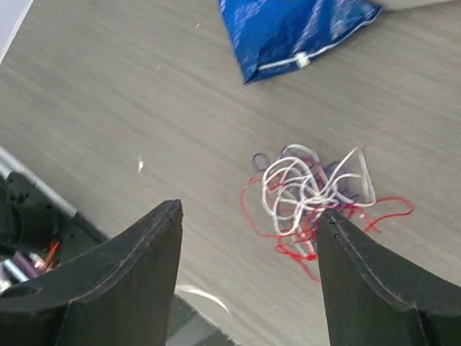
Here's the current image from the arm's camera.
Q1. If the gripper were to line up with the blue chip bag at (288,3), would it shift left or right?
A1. right

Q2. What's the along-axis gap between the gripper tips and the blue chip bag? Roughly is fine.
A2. 35 cm

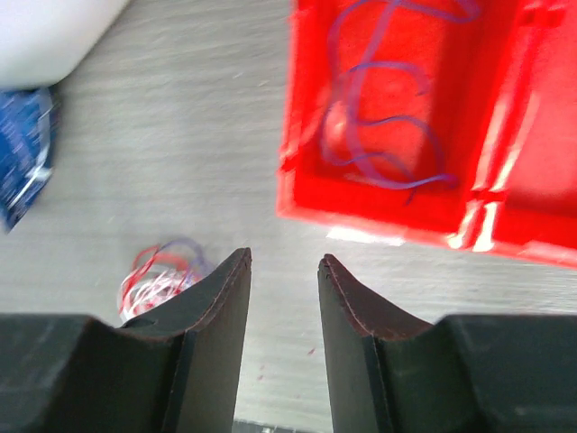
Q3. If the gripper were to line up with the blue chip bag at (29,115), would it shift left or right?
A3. left

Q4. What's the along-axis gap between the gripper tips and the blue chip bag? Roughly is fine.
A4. 18 cm

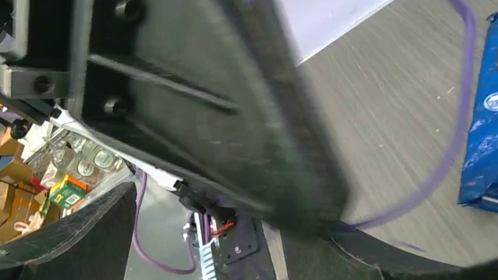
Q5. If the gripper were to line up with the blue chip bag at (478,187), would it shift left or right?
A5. right

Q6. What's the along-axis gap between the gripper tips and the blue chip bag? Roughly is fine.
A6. 13 cm

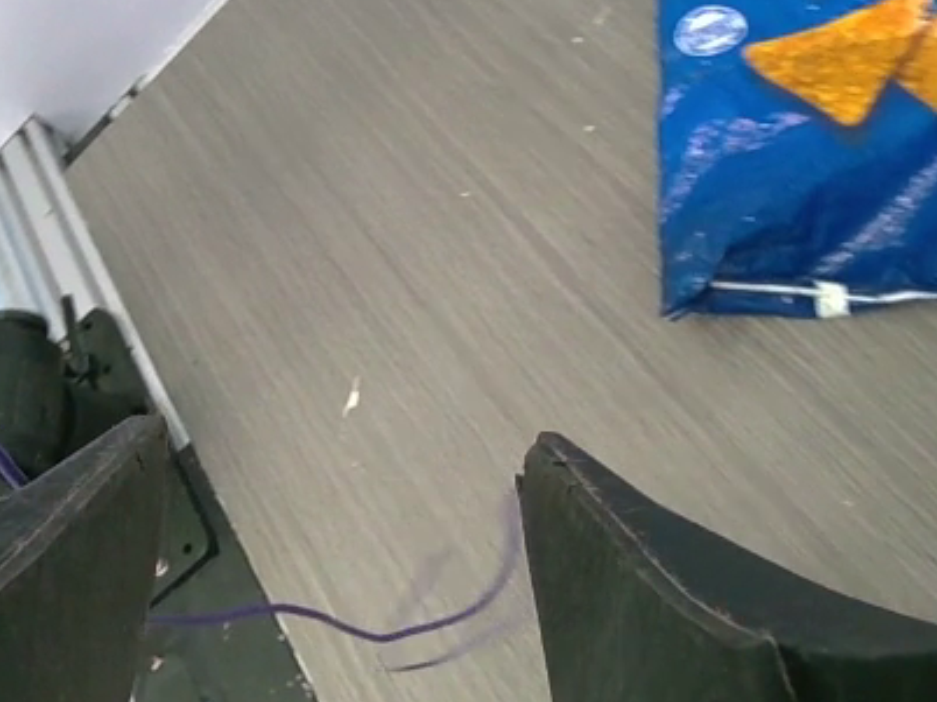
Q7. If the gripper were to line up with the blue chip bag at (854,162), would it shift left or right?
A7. right

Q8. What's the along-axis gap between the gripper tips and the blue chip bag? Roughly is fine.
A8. 21 cm

